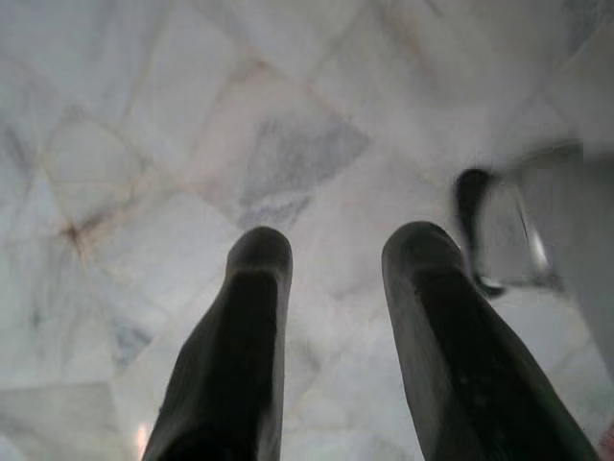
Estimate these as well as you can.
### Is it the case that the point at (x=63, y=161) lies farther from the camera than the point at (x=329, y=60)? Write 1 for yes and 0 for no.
1

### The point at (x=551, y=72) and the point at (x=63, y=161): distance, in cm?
77.5

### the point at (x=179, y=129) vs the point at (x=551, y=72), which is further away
point at (x=179, y=129)

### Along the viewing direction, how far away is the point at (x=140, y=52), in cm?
61.6

